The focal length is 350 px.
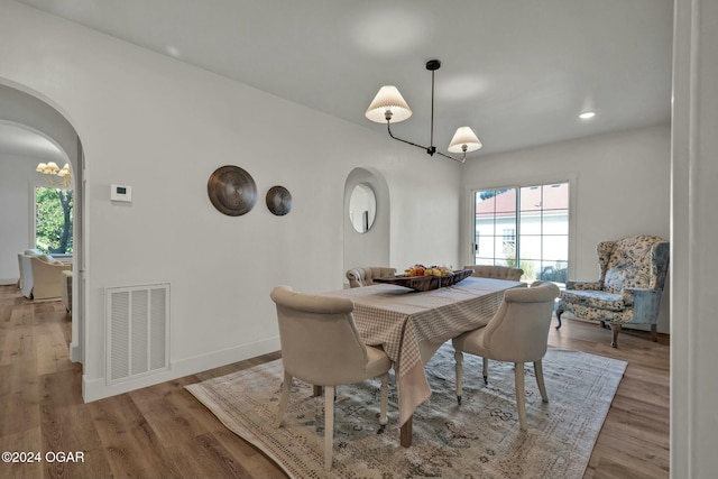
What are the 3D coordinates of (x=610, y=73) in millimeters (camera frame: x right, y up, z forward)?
(2142, 1412, 2939)

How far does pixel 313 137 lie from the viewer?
3852 millimetres

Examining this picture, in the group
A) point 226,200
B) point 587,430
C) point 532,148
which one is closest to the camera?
point 587,430

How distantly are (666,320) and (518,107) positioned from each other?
10.6 feet

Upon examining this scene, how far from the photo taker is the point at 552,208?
204 inches

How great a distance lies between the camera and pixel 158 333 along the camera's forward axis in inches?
107

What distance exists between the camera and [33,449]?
187 cm

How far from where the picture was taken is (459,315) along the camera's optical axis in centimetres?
224

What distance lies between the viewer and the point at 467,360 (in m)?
3.23

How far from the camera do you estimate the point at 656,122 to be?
4.16 metres

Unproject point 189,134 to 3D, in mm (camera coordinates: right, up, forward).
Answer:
(-1429, 887, 2906)

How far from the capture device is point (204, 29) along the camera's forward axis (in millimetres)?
2430

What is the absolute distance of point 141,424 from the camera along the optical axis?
83.4 inches

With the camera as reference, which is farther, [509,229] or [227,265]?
[509,229]

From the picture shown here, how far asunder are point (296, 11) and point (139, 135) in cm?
150

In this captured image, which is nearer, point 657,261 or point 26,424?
point 26,424

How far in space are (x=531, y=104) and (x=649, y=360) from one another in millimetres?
2758

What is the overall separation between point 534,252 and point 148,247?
515 cm

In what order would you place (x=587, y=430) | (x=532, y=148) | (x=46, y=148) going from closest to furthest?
1. (x=587, y=430)
2. (x=532, y=148)
3. (x=46, y=148)

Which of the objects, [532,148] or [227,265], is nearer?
[227,265]

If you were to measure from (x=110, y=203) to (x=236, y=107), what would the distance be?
1362mm

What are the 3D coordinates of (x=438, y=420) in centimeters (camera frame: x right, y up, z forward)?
(50, -113, 217)

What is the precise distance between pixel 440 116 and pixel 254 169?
2.17 meters
